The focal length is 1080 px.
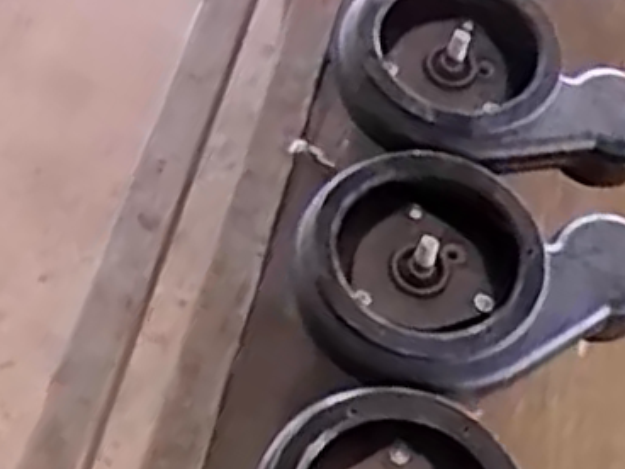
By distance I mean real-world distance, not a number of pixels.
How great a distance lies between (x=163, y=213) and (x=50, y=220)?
996 millimetres

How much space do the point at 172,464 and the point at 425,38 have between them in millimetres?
283

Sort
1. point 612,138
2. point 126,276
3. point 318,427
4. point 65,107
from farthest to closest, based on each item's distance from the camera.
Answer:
point 65,107 → point 126,276 → point 612,138 → point 318,427

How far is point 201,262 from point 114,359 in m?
1.016

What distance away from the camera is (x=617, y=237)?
1.717 feet

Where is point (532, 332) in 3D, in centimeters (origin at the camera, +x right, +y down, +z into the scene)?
(10.0, 4.5, 49.7)

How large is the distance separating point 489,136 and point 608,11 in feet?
1.076

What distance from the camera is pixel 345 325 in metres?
0.485

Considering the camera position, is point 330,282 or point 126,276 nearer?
point 330,282

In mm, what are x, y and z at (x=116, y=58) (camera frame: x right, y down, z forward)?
(-335, -299, 1826)

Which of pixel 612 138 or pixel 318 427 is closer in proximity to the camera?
pixel 318 427

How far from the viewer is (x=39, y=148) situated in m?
1.762

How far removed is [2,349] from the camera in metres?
1.501

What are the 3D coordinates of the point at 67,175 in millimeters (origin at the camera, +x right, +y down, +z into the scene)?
(-395, -94, 1715)

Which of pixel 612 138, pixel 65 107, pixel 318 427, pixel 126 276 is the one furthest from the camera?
pixel 65 107

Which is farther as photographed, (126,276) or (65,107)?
(65,107)

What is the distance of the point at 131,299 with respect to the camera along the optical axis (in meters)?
0.676

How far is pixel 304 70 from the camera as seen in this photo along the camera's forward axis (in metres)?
0.770

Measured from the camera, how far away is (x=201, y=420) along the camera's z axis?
63.7 centimetres

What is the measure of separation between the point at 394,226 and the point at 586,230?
3.61 inches

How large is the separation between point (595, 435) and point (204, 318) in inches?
9.83

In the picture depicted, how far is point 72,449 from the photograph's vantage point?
0.630 m

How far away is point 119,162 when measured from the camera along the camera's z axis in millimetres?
1733
